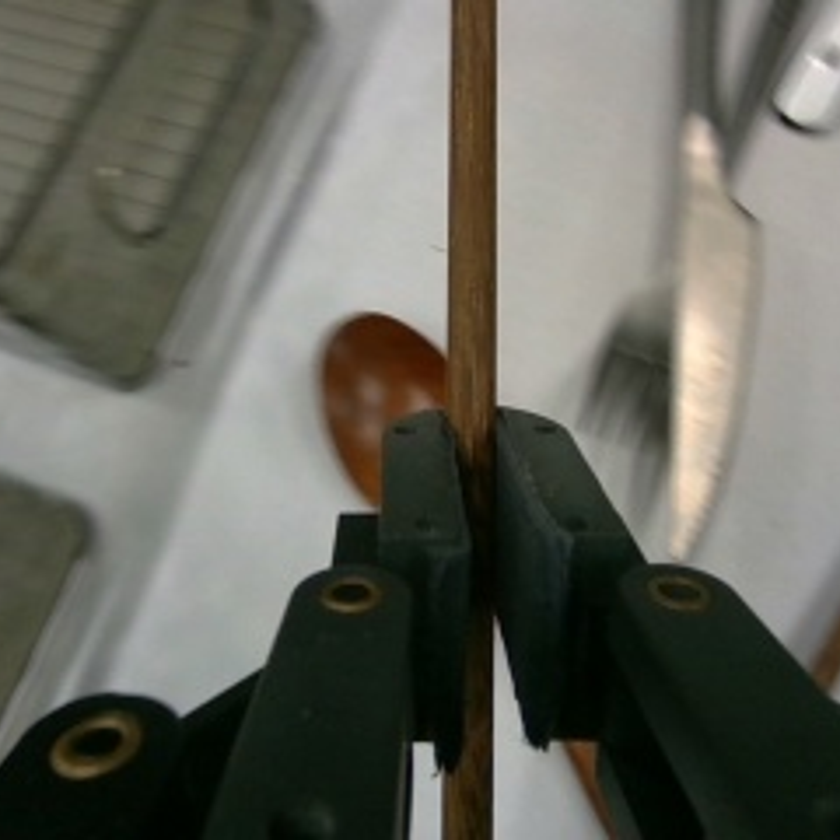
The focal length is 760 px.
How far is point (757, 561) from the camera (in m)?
0.197
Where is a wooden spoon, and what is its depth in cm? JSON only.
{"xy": [383, 383], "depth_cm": 20.3}
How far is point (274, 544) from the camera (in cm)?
21.5
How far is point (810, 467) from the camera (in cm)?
20.2
